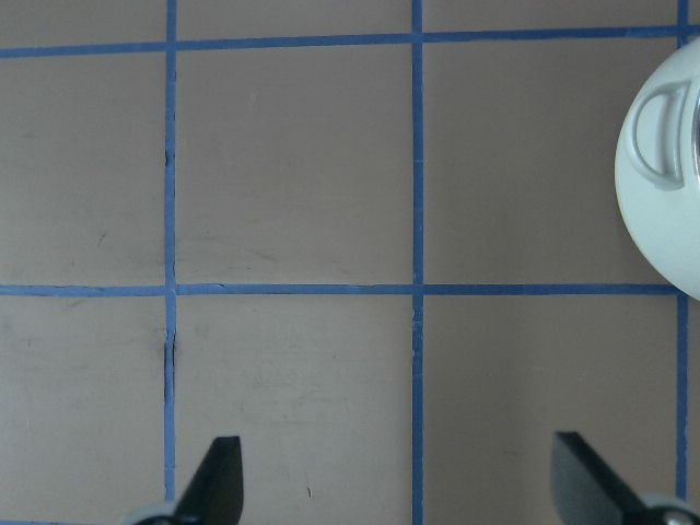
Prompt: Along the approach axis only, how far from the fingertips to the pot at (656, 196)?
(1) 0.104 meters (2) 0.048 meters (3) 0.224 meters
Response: (3)

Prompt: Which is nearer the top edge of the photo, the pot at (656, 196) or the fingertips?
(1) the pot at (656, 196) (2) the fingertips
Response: (1)

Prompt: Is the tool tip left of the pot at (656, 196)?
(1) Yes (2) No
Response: (1)

